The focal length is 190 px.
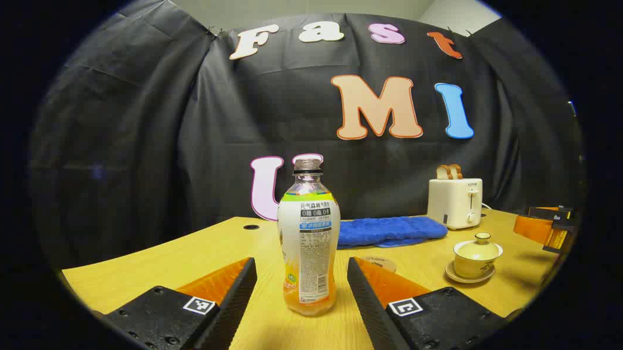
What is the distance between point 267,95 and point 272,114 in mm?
98

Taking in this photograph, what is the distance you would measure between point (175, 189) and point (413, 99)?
101.9 cm

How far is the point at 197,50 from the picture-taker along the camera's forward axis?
0.632 m

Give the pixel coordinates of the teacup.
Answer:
(477, 259)

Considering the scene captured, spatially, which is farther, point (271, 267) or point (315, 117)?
point (315, 117)

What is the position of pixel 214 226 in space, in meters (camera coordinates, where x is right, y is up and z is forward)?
(-0.315, -0.192, 0.534)

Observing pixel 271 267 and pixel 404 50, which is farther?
pixel 404 50

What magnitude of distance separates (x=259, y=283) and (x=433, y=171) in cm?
69.7

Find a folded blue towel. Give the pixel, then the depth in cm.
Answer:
(390,231), 37.3 cm

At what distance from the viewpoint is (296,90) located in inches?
25.76

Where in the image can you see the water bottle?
(308, 239)

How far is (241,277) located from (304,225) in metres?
0.066

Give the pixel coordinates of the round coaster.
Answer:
(381, 263)

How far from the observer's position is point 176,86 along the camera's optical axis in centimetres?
56.9

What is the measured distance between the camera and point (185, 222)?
612mm

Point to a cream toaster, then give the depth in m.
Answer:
(455, 202), 0.380 m

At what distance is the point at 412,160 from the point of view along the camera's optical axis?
0.620 m

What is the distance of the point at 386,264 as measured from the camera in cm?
25.8

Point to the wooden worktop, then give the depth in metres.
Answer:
(163, 256), 0.252 metres

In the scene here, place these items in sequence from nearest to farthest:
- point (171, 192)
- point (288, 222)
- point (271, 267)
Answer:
point (288, 222)
point (271, 267)
point (171, 192)

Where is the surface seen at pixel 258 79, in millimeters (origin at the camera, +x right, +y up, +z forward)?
(-220, 459, 678)

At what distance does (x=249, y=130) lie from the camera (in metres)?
0.684

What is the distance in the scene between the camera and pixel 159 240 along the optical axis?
1.661 ft
